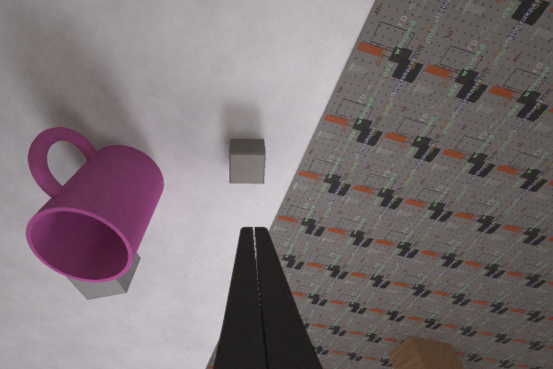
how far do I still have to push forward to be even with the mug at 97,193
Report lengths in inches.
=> Approximately 1.5 inches
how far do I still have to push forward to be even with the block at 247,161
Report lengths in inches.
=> Approximately 2.9 inches
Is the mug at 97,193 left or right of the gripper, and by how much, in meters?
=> Left by 0.102 meters
